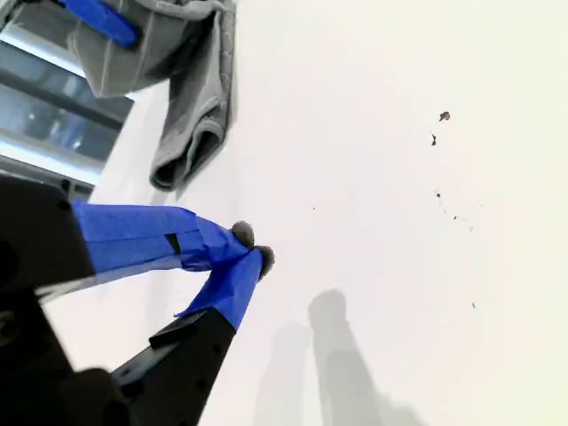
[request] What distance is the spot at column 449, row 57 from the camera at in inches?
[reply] 5.6 inches
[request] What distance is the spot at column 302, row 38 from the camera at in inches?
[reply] 9.4 inches
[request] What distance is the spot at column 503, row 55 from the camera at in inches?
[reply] 4.9 inches
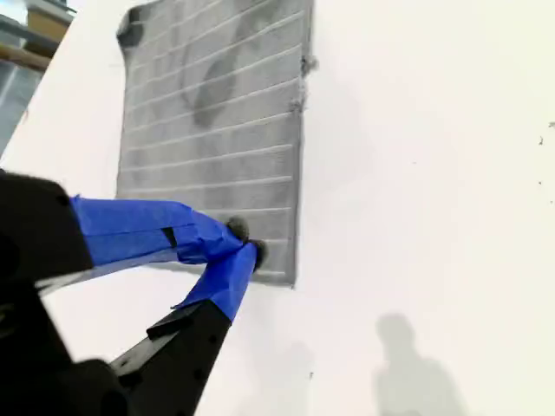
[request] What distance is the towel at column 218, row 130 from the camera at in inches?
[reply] 12.9 inches
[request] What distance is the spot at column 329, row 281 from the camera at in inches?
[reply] 9.9 inches
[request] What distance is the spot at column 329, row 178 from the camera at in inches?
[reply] 10.2 inches
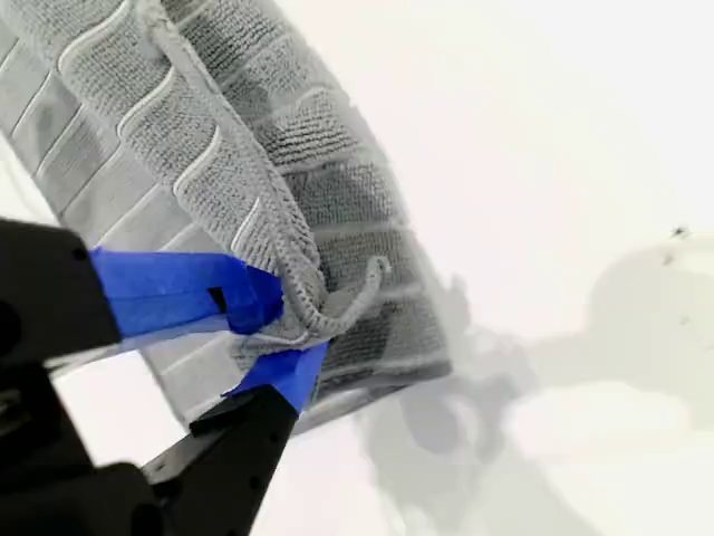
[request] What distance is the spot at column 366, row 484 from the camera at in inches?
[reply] 8.9 inches
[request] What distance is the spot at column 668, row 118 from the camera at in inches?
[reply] 5.7 inches
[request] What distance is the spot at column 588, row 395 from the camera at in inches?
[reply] 7.1 inches
